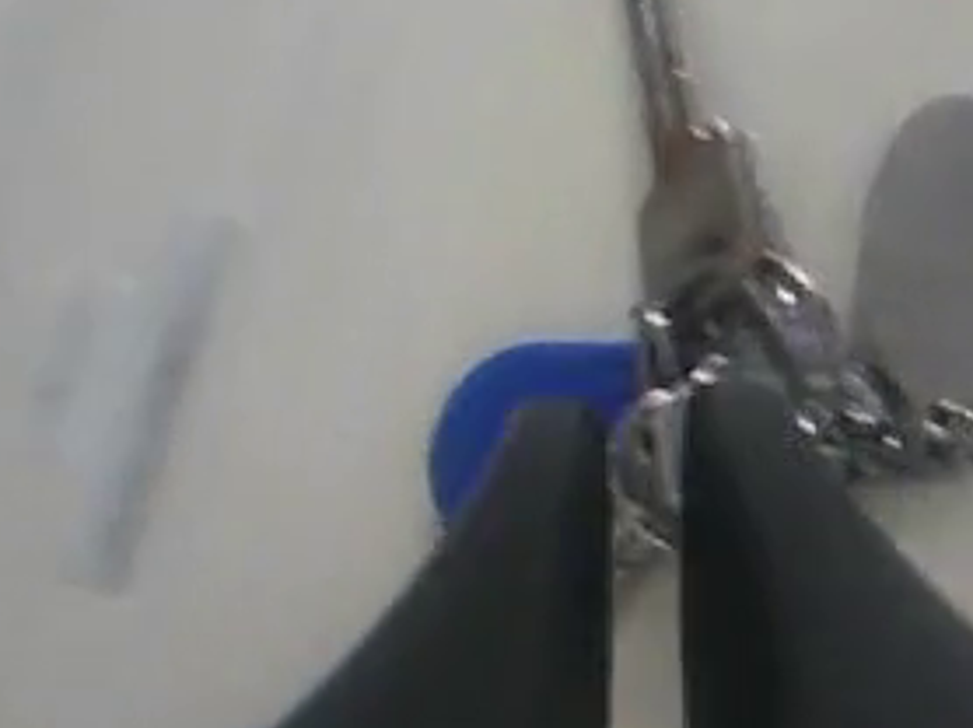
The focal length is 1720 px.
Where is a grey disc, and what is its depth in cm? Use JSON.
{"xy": [953, 250], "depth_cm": 21.4}
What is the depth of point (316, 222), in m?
0.26
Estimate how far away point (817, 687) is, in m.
0.08
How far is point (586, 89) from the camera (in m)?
0.24
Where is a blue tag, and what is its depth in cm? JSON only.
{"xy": [589, 372], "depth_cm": 22.8}
